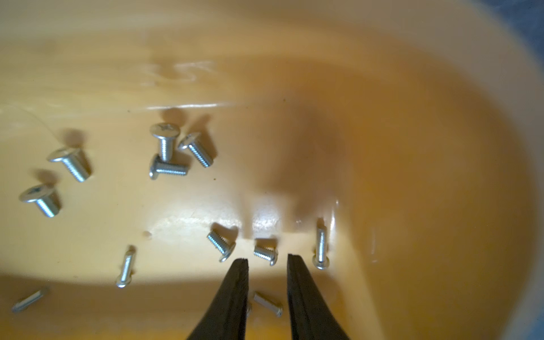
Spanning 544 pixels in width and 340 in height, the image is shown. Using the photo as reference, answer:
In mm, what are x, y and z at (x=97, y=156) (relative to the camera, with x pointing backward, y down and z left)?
(-91, -4, 81)

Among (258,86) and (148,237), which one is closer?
(258,86)

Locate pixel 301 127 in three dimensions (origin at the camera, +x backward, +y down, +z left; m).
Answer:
(-0.087, -0.016, -0.015)

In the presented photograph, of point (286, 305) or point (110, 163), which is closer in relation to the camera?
point (110, 163)

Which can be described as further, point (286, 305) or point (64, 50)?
point (286, 305)

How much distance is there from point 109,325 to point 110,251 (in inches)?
2.57

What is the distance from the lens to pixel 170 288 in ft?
0.404

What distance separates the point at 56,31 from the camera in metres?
0.074

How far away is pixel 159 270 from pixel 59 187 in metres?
0.067

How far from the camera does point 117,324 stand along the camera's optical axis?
0.135 m

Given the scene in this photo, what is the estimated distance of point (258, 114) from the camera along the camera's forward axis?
0.278 feet

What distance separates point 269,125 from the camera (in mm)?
87

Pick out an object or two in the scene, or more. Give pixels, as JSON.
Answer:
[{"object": "storage box", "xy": [411, 147]}]

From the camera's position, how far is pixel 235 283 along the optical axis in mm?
78

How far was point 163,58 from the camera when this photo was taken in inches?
3.07

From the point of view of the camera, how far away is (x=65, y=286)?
0.122 m

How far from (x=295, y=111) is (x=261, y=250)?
0.246ft

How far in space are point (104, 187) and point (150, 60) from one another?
0.065 metres
